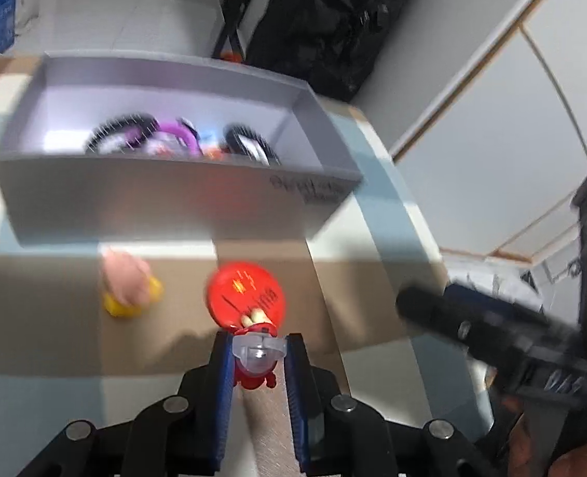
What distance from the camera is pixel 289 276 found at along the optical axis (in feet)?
0.62

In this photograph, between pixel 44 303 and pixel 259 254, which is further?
pixel 259 254

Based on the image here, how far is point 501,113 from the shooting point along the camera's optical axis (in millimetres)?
428

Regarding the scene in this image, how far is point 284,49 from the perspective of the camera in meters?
0.47

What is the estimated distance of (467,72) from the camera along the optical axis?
354mm

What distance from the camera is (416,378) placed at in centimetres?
18.9

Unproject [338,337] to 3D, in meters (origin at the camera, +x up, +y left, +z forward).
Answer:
(-0.057, -0.027, 0.179)

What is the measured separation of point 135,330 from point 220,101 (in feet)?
0.51

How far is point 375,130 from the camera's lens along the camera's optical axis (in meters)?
0.51

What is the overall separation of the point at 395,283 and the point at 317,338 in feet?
0.29

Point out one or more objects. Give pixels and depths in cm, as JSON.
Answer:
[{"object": "small red figurine", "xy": [256, 365], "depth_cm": 11.3}, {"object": "black bag", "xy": [341, 5], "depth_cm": 38.1}, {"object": "round red badge", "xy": [246, 294], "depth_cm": 16.0}, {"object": "open grey box", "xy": [164, 203], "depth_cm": 13.6}]

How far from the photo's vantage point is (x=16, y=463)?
2.59 inches

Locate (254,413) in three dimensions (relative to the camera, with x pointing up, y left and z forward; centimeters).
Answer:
(-8.1, 1.7, 13.2)

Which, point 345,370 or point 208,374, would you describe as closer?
point 208,374

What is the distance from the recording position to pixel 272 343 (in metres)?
0.12

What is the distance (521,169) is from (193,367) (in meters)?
0.76

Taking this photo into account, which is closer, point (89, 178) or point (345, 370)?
point (89, 178)

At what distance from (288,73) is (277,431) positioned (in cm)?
51.2
